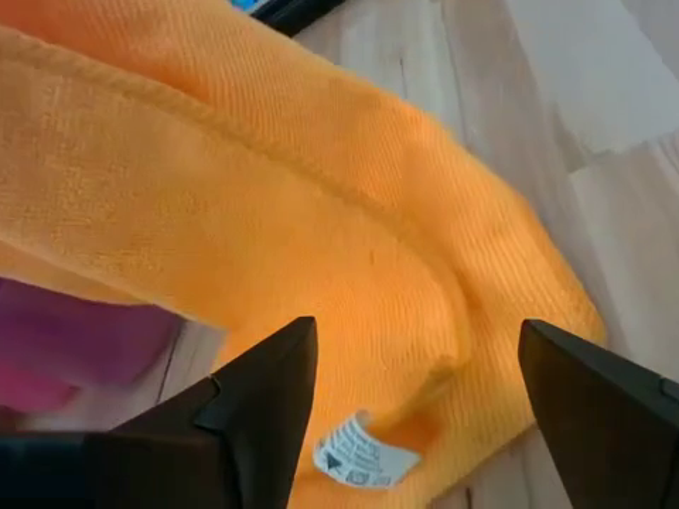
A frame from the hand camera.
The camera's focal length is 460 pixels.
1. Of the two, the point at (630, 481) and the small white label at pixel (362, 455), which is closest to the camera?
The closer one is the point at (630, 481).
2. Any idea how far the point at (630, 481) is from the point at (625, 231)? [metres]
Estimated: 0.093 metres.
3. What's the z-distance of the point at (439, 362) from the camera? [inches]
Approximately 5.0 inches.
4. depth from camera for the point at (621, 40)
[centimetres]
I'd say 17.7 centimetres.
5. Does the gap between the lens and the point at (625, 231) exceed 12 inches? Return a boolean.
false
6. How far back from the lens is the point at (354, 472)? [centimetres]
12.2 centimetres.
